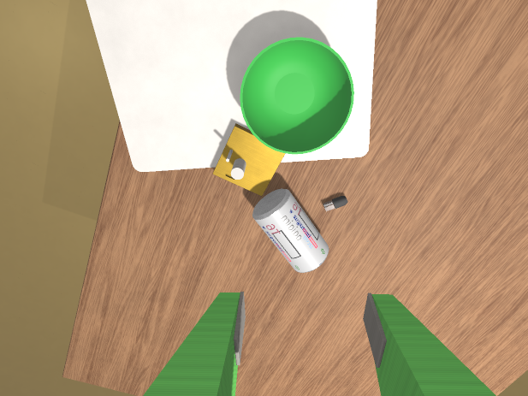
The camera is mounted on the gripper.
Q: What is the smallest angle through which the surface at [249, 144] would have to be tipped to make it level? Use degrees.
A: around 0°
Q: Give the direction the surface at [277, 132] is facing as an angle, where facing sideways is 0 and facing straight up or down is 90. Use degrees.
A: around 38°
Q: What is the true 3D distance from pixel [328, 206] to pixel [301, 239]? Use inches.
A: around 2.8 inches
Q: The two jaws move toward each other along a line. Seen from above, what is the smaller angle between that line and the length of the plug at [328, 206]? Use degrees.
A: around 24°
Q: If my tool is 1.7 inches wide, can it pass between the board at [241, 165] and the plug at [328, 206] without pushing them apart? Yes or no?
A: yes
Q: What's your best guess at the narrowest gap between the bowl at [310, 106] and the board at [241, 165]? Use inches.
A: around 0.7 inches
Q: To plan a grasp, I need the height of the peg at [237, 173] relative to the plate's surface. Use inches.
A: around 1.4 inches
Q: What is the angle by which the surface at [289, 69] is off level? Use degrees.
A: around 9°
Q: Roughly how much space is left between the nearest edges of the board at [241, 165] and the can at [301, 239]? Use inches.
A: around 0.2 inches
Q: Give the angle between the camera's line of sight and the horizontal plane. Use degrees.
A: around 63°
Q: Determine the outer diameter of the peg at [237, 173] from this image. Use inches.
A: around 0.7 inches
